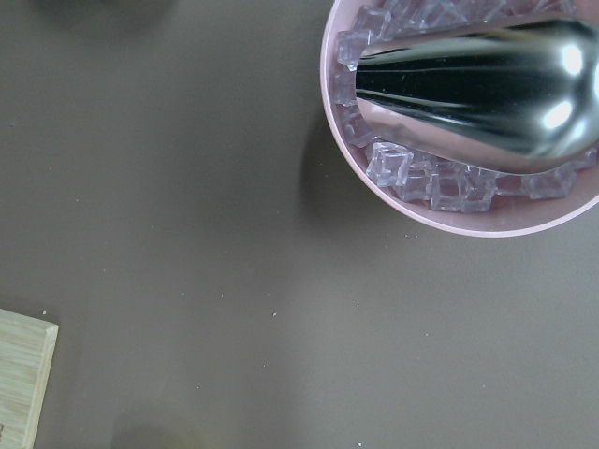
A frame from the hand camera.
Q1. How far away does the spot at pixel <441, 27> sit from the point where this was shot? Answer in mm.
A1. Looking through the camera, the spot at pixel <441, 27> is about 282 mm away.

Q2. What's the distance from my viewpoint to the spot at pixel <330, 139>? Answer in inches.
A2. Relative to the camera, the spot at pixel <330, 139> sits at a depth of 14.0 in.

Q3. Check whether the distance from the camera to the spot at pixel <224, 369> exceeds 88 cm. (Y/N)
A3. N

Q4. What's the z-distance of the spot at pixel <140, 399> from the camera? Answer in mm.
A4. The distance between the lens and the spot at pixel <140, 399> is 361 mm.

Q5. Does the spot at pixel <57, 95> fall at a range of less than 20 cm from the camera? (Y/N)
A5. N

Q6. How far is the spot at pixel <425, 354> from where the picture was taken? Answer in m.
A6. From where the picture was taken, the spot at pixel <425, 354> is about 0.353 m away.

